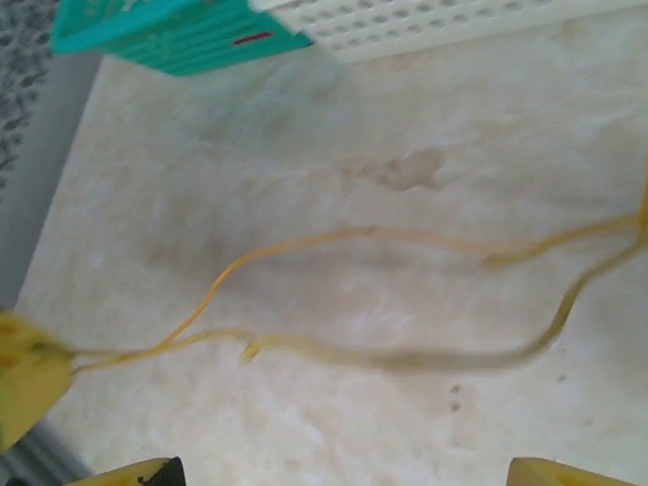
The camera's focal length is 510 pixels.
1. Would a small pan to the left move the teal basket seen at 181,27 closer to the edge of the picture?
no
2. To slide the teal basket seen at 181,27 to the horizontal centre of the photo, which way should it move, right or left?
right
